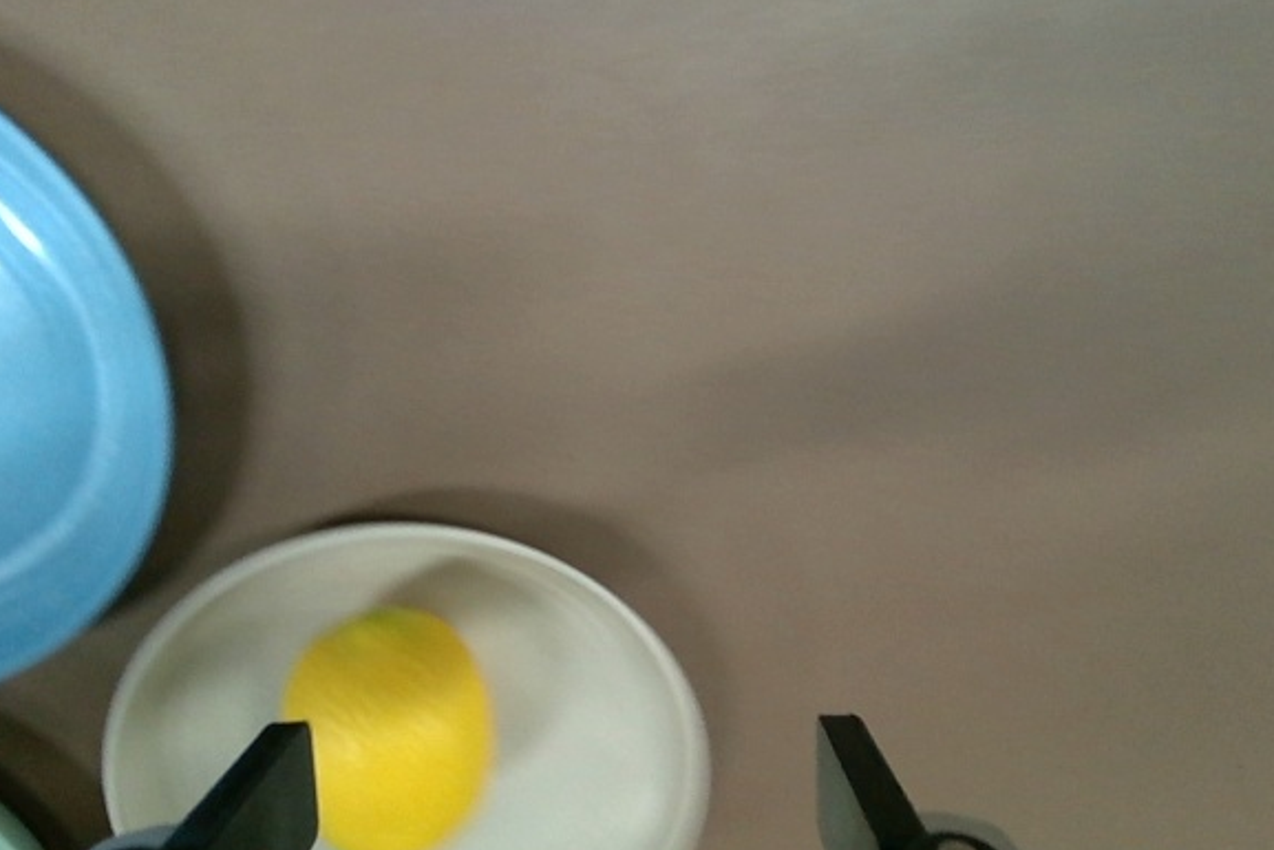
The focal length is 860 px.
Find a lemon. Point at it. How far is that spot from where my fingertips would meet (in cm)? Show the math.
Where the fingertips would meet: pixel (569, 729), depth: about 16.4 cm
Lemon: pixel (387, 689), depth: about 25.0 cm
Ahead = object depth - fingertip depth = 25.0 - 16.4 = 8.6 cm
Right of the fingertips: about -5.9 cm
Down from the fingertips: about 2.0 cm
Total distance = sqrt(ahead^2 + right^2 + down^2) = sqrt(8.6^2 + (-5.9)^2 + 2.0^2) = 10.6 cm
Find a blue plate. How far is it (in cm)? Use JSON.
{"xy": [43, 425], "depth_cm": 25.4}
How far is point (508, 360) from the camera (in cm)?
26.6
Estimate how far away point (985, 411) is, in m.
0.285
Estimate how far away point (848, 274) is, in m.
0.267
